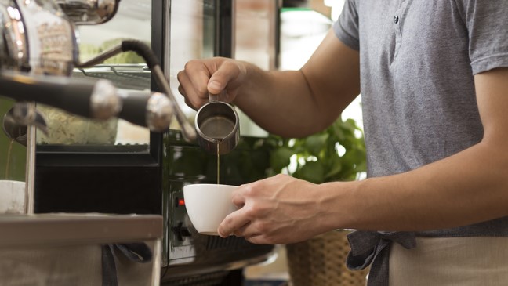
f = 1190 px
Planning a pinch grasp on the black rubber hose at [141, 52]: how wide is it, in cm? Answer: 1.5
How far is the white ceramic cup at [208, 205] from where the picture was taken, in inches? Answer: 59.9
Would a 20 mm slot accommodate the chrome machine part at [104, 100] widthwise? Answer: No.
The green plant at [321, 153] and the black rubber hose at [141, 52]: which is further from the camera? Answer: green plant
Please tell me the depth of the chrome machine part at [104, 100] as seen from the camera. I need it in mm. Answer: 1145
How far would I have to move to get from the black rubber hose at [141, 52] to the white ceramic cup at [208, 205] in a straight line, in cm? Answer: 25.2
